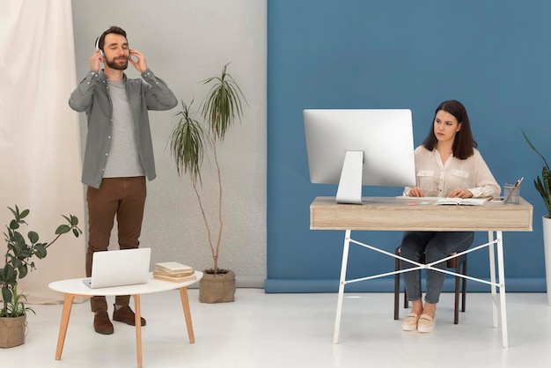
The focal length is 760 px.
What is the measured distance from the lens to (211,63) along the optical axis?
5.49m

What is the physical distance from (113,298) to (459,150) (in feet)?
8.26

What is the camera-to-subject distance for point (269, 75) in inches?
213

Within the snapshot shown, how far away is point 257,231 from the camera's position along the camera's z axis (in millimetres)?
5605

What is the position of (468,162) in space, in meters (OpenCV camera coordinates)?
(1.14, -0.13, 4.47)

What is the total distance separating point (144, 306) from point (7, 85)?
1712mm

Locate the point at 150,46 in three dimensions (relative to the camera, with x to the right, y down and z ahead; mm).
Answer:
(-903, -998, 5480)

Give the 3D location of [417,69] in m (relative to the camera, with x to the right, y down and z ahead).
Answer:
(1.02, -0.82, 5.41)

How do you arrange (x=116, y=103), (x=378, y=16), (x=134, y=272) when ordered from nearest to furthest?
(x=134, y=272) < (x=116, y=103) < (x=378, y=16)

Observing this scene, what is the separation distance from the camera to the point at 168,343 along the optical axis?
411cm

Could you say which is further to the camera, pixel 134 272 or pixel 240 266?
pixel 240 266

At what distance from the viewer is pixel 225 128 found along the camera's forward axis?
521 cm

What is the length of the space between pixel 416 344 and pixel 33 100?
2.91m

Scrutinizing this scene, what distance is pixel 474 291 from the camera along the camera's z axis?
215 inches

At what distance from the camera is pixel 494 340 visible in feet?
13.8

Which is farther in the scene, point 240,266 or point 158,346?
point 240,266

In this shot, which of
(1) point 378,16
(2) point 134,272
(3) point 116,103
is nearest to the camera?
(2) point 134,272

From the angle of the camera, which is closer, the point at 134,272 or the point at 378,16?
the point at 134,272

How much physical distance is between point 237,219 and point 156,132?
0.87 meters

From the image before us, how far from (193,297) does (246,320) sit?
30.6 inches

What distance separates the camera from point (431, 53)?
5402 millimetres

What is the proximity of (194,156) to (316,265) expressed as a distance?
48.2 inches

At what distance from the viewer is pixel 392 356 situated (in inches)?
152
